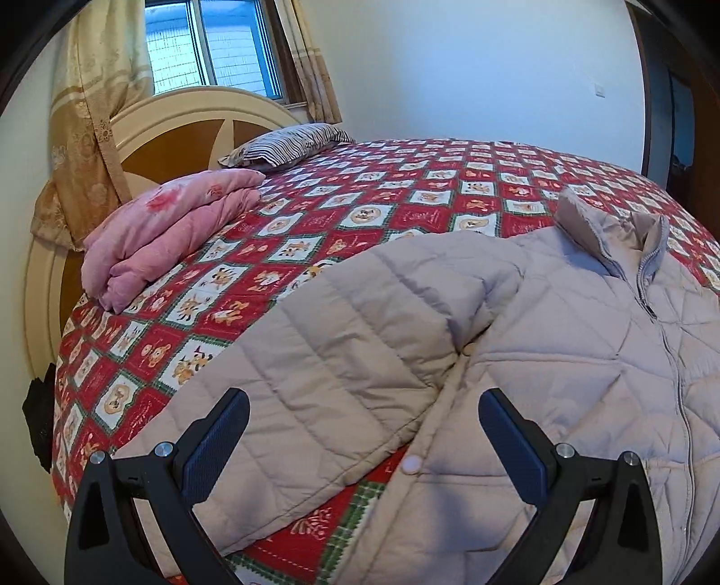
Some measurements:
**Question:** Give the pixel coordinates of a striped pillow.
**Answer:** (288, 144)

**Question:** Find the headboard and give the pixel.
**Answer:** (179, 130)

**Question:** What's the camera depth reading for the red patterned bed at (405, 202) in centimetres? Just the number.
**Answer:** 51.6

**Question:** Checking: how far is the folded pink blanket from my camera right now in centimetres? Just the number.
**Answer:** 51.3

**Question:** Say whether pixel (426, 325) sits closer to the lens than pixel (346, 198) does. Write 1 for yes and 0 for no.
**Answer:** 1

